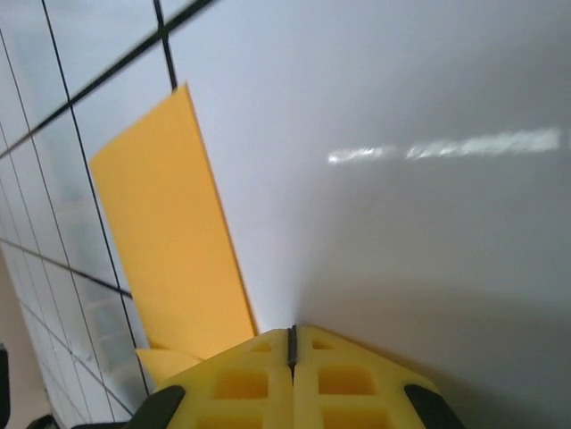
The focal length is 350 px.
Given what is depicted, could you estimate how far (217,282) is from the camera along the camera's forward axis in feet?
0.384

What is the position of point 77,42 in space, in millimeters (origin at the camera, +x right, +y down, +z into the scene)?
(-89, -75, 150)

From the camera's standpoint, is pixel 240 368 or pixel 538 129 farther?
pixel 240 368

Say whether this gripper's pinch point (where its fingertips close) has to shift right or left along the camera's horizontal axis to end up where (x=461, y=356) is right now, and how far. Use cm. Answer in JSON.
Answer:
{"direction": "right", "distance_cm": 3.1}

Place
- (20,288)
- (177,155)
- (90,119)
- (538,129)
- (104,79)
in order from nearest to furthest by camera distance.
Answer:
1. (538,129)
2. (177,155)
3. (104,79)
4. (90,119)
5. (20,288)

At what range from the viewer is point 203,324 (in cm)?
13.2

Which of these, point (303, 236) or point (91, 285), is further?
point (91, 285)

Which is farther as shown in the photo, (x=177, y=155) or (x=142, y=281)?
(x=142, y=281)

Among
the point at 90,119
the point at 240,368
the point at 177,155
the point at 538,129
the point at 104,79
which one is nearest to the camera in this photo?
the point at 538,129

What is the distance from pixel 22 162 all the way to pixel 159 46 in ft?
0.821

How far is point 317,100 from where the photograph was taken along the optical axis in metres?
0.073

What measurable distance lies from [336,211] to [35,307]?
1.696 ft

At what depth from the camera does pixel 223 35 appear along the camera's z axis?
87mm

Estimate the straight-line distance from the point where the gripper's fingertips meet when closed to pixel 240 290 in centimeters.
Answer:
2.6

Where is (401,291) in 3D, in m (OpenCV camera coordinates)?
(0.023, 0.015, 0.070)

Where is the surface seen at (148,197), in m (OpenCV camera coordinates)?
(-0.052, -0.008, 0.134)

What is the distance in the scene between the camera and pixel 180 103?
0.106 meters

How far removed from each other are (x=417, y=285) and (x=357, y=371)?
21mm

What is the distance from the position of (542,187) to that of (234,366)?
0.203 feet

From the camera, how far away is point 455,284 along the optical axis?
0.204ft

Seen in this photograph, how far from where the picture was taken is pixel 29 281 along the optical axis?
42.6 cm

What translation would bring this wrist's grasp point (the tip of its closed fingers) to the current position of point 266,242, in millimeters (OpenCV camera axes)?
(-7, -28, 2)

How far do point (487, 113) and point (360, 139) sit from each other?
0.073ft

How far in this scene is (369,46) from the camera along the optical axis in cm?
6.2

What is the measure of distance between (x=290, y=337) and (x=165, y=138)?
3.01 inches

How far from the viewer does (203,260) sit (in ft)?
0.390

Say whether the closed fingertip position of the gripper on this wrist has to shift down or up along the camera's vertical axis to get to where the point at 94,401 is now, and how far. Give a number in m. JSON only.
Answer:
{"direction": "down", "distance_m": 0.139}
